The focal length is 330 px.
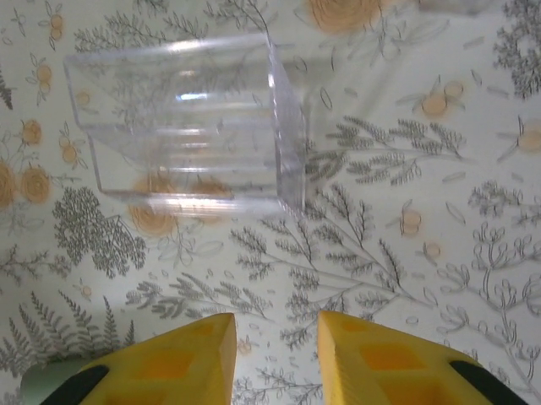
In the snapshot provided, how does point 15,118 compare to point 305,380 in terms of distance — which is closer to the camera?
point 305,380

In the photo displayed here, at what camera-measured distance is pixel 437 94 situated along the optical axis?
0.549ft

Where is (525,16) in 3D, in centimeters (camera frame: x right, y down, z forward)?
(11.8, -8.7, 15.3)

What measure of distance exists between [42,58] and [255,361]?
259mm

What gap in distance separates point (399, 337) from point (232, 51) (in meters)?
0.179

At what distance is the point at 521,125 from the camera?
15.9 centimetres

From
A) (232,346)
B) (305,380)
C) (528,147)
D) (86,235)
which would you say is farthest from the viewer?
(86,235)

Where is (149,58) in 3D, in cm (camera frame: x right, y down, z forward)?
(-8.0, -9.3, 21.1)

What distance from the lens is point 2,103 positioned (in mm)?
250

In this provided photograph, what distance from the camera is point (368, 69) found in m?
0.175

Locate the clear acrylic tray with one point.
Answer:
(182, 126)

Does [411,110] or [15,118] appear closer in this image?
[411,110]

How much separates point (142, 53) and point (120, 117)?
0.146ft

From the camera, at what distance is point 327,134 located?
7.28 inches

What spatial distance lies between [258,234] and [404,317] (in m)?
0.096

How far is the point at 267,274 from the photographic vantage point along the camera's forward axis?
20.4 centimetres

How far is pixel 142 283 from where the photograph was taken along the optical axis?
23.2 centimetres

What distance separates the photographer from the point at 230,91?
0.198 meters
